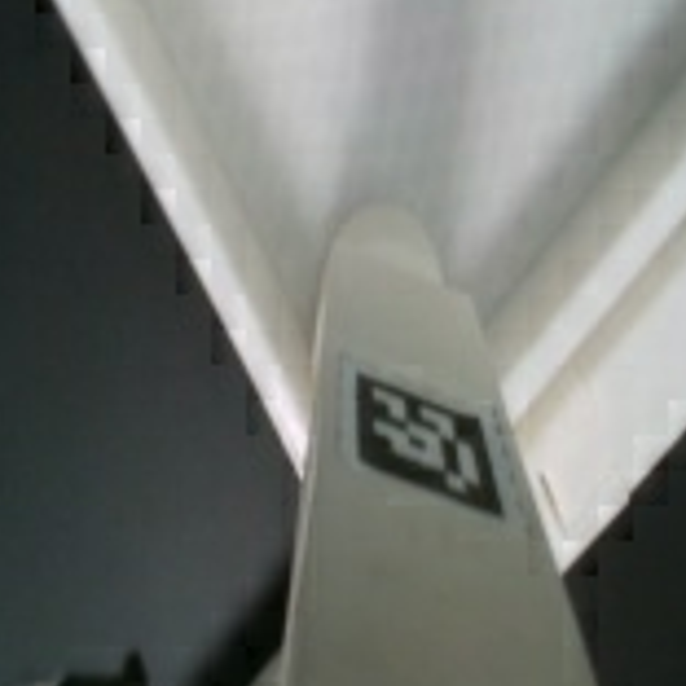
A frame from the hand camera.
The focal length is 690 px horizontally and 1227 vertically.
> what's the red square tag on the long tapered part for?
The tag on that part is black and white, not red, and it looks like a fiducial marker.
> How far is the leg near x=433, y=578 from where the picture was taken? A rough figure will do.
79 millimeters
> Guess how far pixel x=375, y=424 is from the lens. A rough figure will do.
101 millimeters
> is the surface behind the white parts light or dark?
Dark
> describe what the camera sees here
A long off-white tapered piece with a black-and-white square tag extends up from the bottom over the corner of a white part with raised edges, against a dark background.
> Which has more distance from the camera: pixel x=675, y=270 or pixel x=81, y=235?
pixel x=81, y=235
